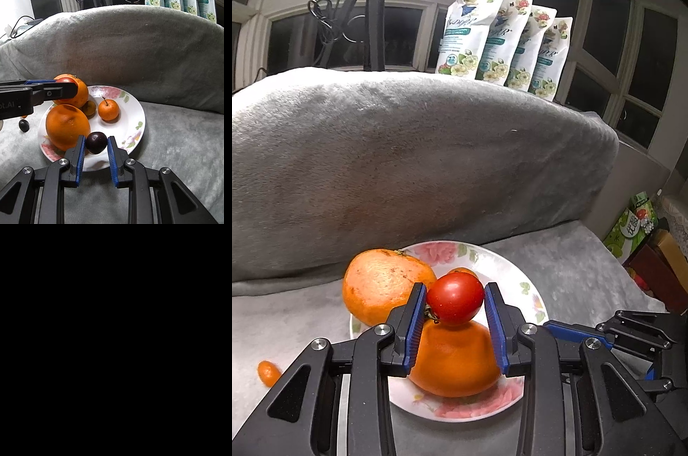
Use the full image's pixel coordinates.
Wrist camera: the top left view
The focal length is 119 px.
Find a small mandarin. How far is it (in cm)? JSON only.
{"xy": [109, 110], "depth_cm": 19.7}
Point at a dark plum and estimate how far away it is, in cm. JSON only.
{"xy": [96, 142], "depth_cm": 11.2}
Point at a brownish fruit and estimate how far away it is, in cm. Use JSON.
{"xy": [89, 108], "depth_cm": 21.9}
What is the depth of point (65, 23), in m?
0.181
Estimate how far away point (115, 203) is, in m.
0.113
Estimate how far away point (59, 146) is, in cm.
15.0
